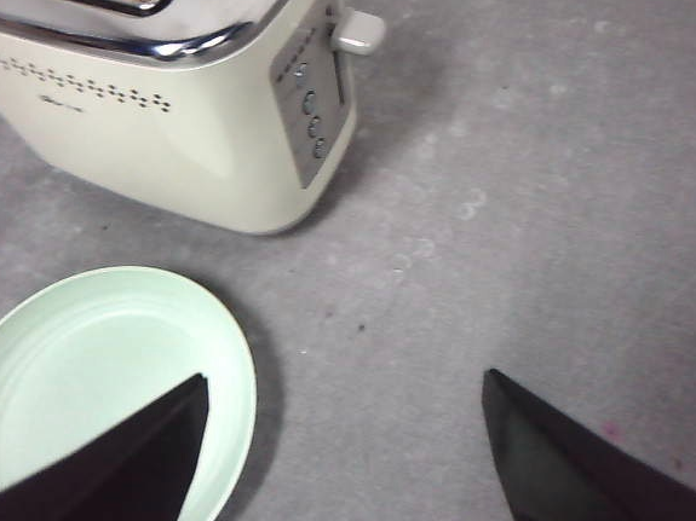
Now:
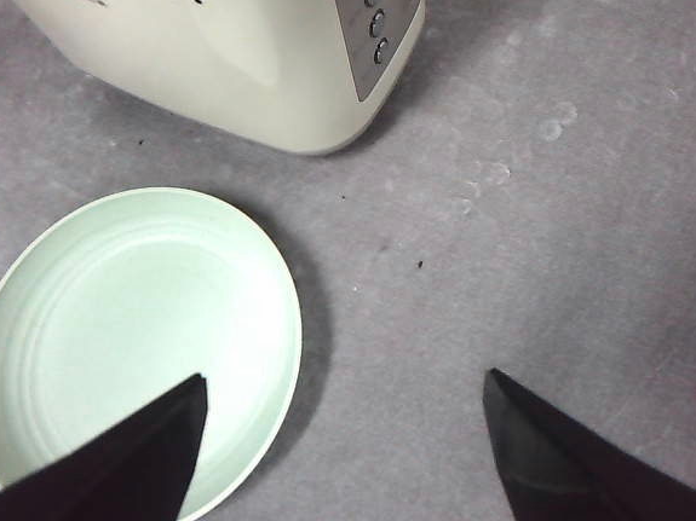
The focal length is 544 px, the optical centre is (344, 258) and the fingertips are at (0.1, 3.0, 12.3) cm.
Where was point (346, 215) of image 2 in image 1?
[294, 287]
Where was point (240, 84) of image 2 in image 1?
[199, 175]
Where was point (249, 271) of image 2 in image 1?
[207, 339]
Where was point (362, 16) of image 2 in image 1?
[301, 121]
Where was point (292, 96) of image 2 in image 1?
[244, 185]
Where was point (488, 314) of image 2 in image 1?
[422, 370]
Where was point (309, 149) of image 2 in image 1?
[259, 229]
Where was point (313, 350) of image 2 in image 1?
[266, 410]
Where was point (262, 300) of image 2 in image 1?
[218, 365]
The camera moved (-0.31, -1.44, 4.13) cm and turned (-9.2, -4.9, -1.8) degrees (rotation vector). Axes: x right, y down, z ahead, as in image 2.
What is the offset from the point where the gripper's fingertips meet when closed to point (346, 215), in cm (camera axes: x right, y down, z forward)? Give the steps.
Same point in image 1: (294, 287)
Lens distortion: small
With the camera's turn undone = (294, 287) rotated by (9.2, 4.9, 1.8) degrees = (341, 199)
Disparity in y = 199 - 215 = -16 px
Pixels from centre = 199 - 258 = -59 px
Depth = (focal length * move down - pixels from centre * move ahead) / disparity = (544 * (-1.44) - (-59) * 4.13) / (-16) = (-783.36 - (-243.67)) / (-16) = -539.69 / (-16) = 33.7 cm
Right of the camera = (x - centre x) * depth / focal length = (346 - 344) * 33.7 / 544 = 0.1 cm
Down from the camera = (y - centre y) * depth / focal length = (215 - 258) * 33.7 / 544 = -2.7 cm
From the fingertips = (right, down, depth) - fingertips = (0.1, -2.7, 33.7) - (0.1, 3.0, 12.3) = (0.0, -5.7, 21.4) cm
Is that point where the fingertips would close? no
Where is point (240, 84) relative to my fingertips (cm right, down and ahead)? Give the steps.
Same point in image 1: (199, 175)
Lens distortion: small
With the camera's turn undone = (199, 175) rotated by (9.2, 4.9, 1.8) degrees = (247, 81)
Disparity in x = 247 - 240 = 7 px, too small to triangulate
Depth by eye ≈ 28.2 cm
Right of the camera = (x - centre x) * depth / focal length = (240 - 344) * 28.2 / 544 = -5.4 cm
Down from the camera = (y - centre y) * depth / focal length = (84 - 258) * 28.2 / 544 = -9.0 cm
From the fingertips = (right, down, depth) - fingertips = (-5.4, -9.0, 28.2) - (0.1, 3.0, 12.3) = (-5.5, -12.0, 15.9) cm
Is that point where the fingertips would close? no
